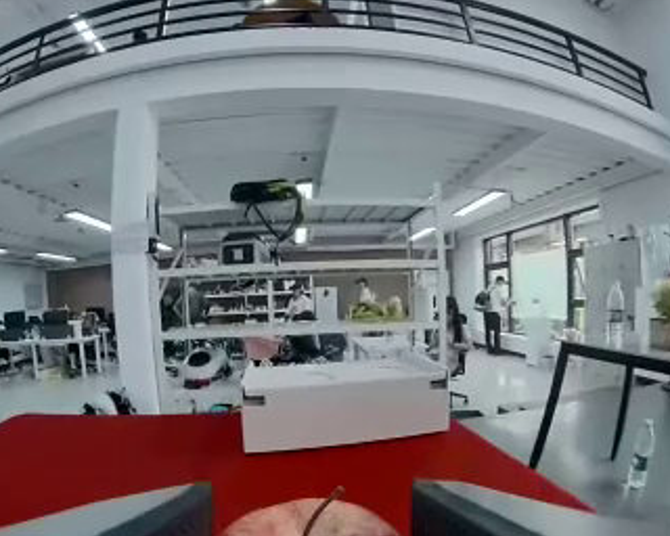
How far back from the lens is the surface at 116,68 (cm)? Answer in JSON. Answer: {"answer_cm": 186.4}
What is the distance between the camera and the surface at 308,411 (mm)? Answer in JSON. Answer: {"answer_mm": 316}
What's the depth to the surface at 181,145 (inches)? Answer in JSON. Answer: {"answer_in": 122.7}
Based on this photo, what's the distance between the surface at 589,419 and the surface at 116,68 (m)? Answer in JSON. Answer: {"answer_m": 3.448}
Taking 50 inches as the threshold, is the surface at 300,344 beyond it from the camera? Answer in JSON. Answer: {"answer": true}
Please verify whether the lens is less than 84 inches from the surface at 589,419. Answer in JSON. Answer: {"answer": true}
